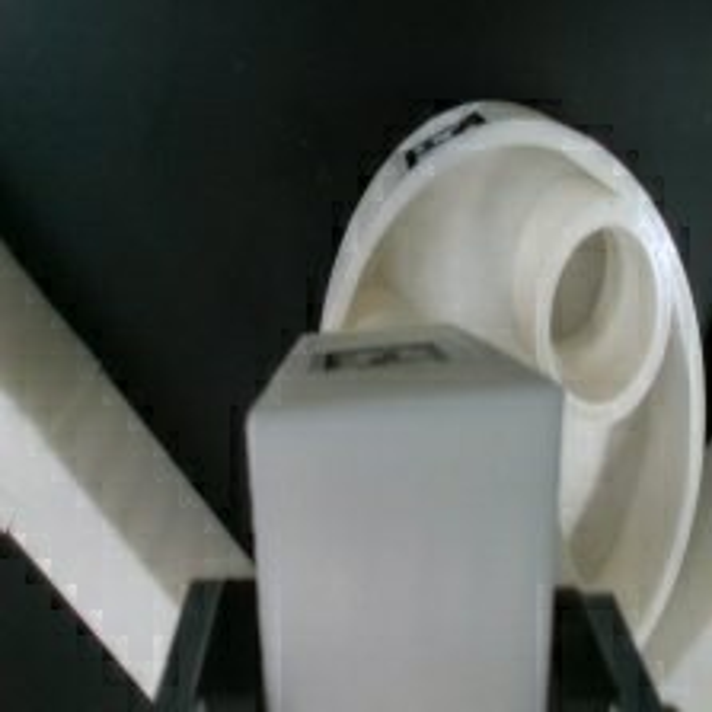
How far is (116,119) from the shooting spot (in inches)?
5.84

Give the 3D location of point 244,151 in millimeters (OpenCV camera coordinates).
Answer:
(-33, -34, 149)

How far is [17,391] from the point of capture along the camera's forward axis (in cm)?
13.8

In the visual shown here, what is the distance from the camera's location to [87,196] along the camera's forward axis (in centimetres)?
15.3

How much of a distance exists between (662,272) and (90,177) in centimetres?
15.8

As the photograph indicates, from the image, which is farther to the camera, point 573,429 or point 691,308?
point 573,429

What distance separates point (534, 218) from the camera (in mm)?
141

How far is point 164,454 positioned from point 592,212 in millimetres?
136

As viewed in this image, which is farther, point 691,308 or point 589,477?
point 589,477

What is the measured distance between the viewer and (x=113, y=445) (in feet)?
0.508

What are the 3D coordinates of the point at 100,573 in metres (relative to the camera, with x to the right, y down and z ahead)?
(-0.072, 0.034, 0.144)

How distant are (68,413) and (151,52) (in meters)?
0.063

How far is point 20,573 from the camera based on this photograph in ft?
0.598

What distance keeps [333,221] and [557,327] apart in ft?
0.230

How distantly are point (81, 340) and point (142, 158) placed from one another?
1.60 inches

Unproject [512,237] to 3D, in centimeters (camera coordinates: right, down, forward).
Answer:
(4.5, -1.9, 14.5)

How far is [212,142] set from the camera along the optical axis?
149mm

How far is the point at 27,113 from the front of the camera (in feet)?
0.488

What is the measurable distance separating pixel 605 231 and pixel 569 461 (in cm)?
4.2

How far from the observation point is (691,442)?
13.6cm

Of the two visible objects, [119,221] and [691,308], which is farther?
[119,221]
